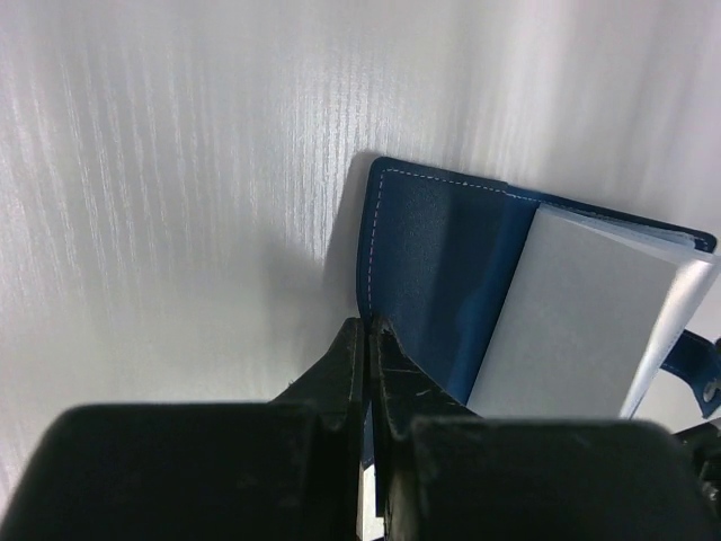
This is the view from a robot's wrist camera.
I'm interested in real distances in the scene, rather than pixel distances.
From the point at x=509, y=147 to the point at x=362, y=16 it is seventy millimetres.
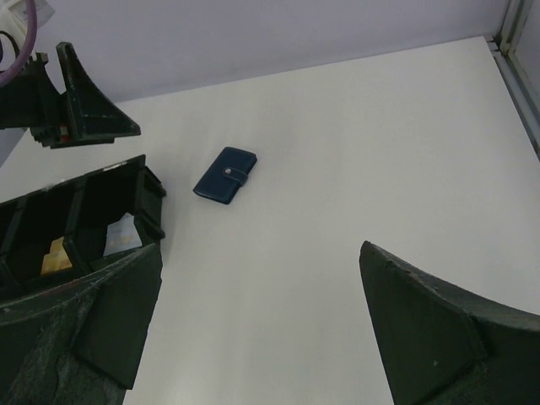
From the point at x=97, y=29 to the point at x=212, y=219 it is five hundred five millimetres.
